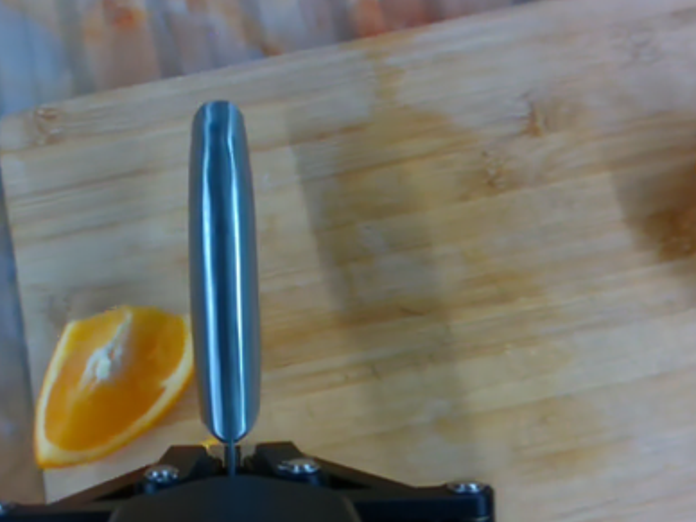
Tell me the distance between the camera and the cutting board. I need it in centimeters. Round it.
About 32 centimetres.

how wide is the orange near [117, 375], more than 7.1 centimetres? Return a boolean.
False

What's the depth of the orange near [117, 375] in this frame, in centimeters? Round it.
About 28 centimetres.

Distance between the cutting board near [537, 334] and the orange near [117, 375] please
I need it in centimeters. Round it.
About 16 centimetres.

